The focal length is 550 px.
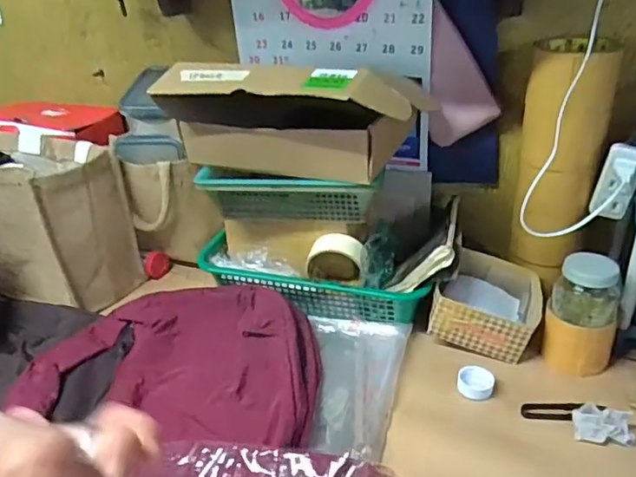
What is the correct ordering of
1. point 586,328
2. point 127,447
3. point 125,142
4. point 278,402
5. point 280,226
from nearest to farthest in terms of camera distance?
point 127,447
point 278,402
point 586,328
point 280,226
point 125,142

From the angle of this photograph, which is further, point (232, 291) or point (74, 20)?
point (74, 20)

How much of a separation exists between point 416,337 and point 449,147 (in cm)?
29.8

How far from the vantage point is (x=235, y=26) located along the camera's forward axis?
86.6 centimetres

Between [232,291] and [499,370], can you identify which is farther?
[232,291]

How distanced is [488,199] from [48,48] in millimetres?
874

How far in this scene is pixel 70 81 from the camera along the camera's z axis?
1067 millimetres

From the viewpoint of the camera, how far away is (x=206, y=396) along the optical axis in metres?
0.644

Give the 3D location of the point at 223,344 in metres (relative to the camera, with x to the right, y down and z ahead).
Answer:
(-0.125, 0.141, 0.729)

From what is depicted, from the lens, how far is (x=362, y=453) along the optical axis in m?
0.454

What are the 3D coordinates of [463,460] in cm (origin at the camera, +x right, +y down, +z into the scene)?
(16.0, 24.5, 60.5)

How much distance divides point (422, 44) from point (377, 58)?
7.1 cm

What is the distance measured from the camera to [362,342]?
725 millimetres

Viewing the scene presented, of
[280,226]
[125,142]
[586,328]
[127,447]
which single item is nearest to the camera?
[127,447]

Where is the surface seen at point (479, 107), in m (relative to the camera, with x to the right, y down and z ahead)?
(0.231, -0.187, 0.789)

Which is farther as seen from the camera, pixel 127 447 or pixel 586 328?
pixel 586 328

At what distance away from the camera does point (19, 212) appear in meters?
0.837

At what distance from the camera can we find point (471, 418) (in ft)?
2.089

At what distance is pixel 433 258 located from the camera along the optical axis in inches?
27.30

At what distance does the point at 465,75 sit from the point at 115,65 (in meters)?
0.639

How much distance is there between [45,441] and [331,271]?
1.995 feet

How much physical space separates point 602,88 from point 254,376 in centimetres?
54.2

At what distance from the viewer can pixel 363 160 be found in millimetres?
659
